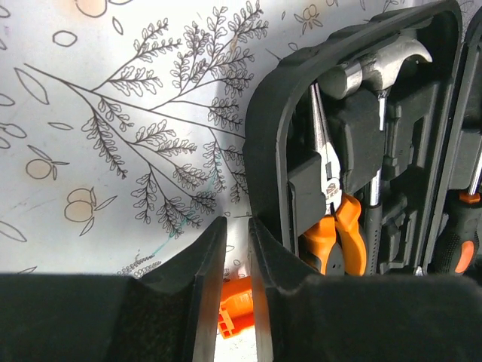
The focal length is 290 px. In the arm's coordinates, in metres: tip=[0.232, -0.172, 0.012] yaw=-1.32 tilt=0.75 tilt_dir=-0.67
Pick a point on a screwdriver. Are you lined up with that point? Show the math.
Screwdriver: pixel (462, 205)
Going straight down, the gripper lands at: (230, 217)
Offset right in the picture ≈ 0.213 m
Offset up in the picture ≈ -0.043 m (as if seen from straight overhead; perspective puts the point's pixel above the landing spot)
Picture right, in the arm's axes = (cos(yaw), sin(yaw)) = (cos(-1.32), sin(-1.32)) = (0.248, -0.969)
Picture up, in the arm's axes = (-sin(yaw), cos(yaw)) = (0.969, 0.248)
Move = offset right * picture right + offset up * picture up = 0.213 * (0.248, -0.969) + (-0.043) * (0.969, 0.248) = (0.011, -0.217) m
New position = tip + move = (0.232, -0.172) + (0.011, -0.217) = (0.243, -0.389) m
Distance to move = sqrt(0.011^2 + (-0.217)^2) = 0.217 m
Lined up (within 0.02 m)? 0.217 >= 0.02, so no
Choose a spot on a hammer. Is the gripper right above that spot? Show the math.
Hammer: pixel (377, 68)
Going straight down, the gripper lands at: (230, 217)
Offset right in the picture ≈ 0.067 m
Offset up in the picture ≈ 0.072 m
Picture right, in the arm's axes = (cos(yaw), sin(yaw)) = (cos(-1.32), sin(-1.32)) = (0.248, -0.969)
Picture up, in the arm's axes = (-sin(yaw), cos(yaw)) = (0.969, 0.248)
Move = offset right * picture right + offset up * picture up = 0.067 * (0.248, -0.969) + 0.072 * (0.969, 0.248) = (0.086, -0.047) m
New position = tip + move = (0.232, -0.172) + (0.086, -0.047) = (0.318, -0.219) m
Distance to move = sqrt(0.086^2 + (-0.047)^2) = 0.098 m
Lined up (within 0.02 m)? 0.098 >= 0.02, so no
